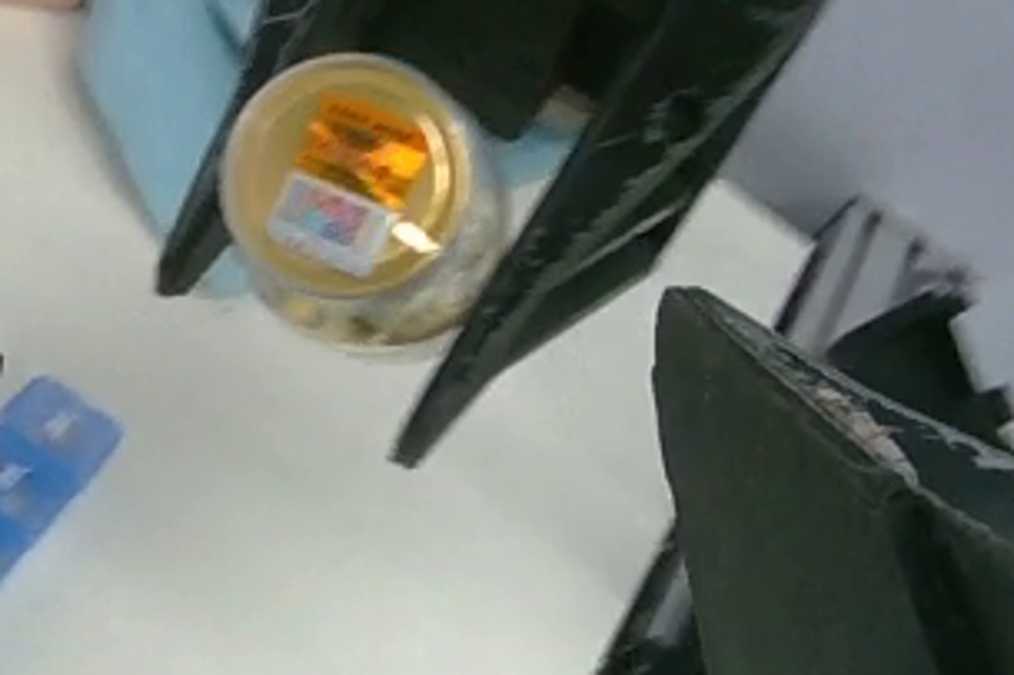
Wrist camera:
camera depth of the round gold-lined lid (inches): 8.0
the round gold-lined lid real width (inches): 1.5
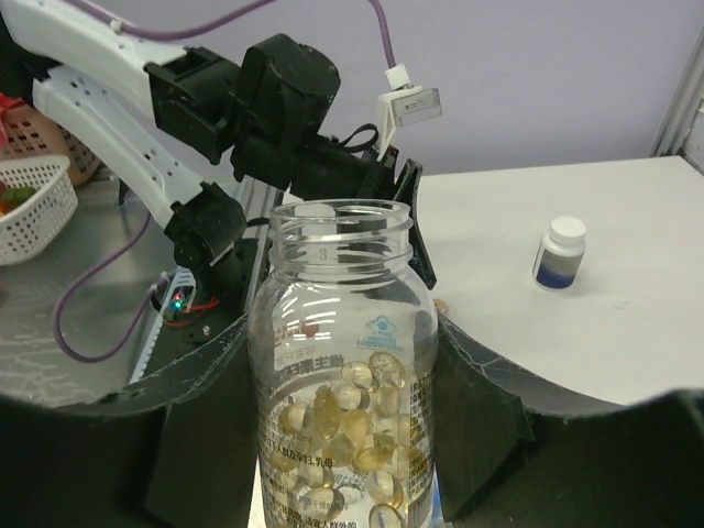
camera depth of the bottle at pixel (561,252) (inches): 19.8
the bottle at pixel (561,252) real width (inches): 1.9
